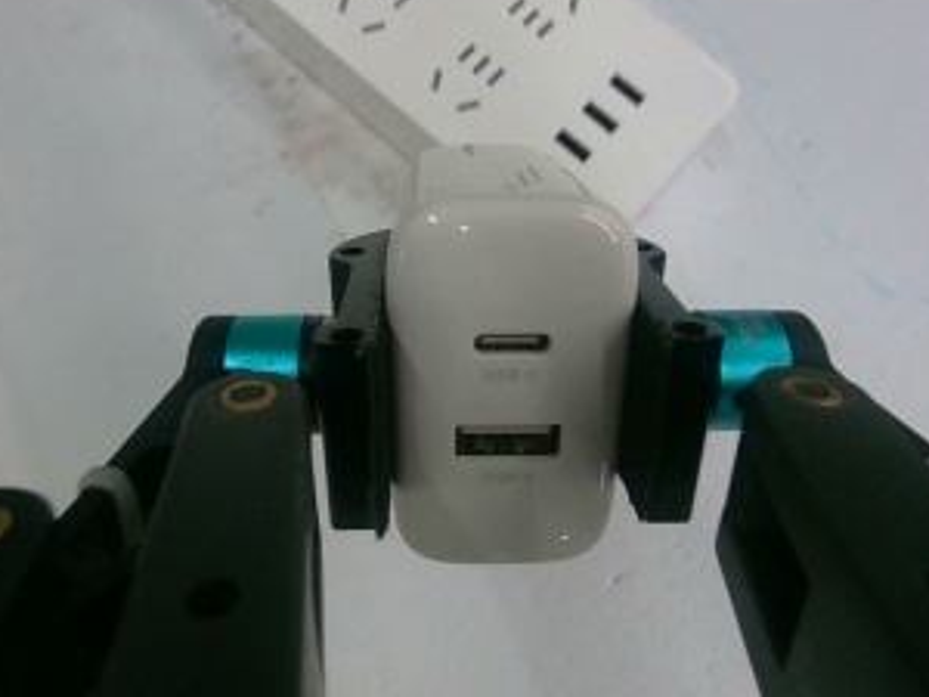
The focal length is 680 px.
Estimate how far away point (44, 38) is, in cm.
25.0
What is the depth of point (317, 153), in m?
0.243
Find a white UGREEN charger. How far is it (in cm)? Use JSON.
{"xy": [512, 252], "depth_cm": 8.7}
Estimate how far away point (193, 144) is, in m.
0.242
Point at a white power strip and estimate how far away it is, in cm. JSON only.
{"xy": [475, 48], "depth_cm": 22.2}
